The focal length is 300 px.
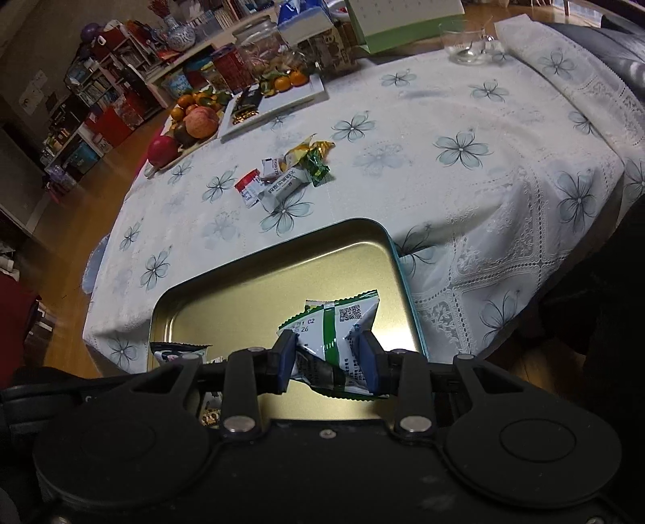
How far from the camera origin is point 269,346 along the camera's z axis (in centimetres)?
29.5

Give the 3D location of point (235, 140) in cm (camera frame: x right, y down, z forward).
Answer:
(-19.5, -25.7, 56.5)

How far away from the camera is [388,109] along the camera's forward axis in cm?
44.3

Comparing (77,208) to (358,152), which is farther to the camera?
(77,208)

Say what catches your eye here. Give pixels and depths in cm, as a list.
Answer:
- green-white packet (337, 335): 13.4 cm

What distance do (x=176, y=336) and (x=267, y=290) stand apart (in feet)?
0.469

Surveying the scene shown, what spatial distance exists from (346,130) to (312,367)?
1.351 ft

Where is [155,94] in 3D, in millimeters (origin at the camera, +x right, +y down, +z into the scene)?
(-1546, -1503, 2032)

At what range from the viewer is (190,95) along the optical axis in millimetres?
691

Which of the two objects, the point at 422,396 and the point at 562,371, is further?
the point at 562,371

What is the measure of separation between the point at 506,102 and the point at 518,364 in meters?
0.445

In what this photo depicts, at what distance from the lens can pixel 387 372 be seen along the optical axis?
0.093 meters

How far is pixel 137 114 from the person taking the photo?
7.105ft

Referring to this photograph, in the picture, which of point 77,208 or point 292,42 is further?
point 77,208

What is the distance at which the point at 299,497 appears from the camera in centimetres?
3.8

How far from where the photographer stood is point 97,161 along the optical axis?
96.33 inches

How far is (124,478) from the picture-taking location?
33 millimetres

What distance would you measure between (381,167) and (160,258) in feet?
1.240
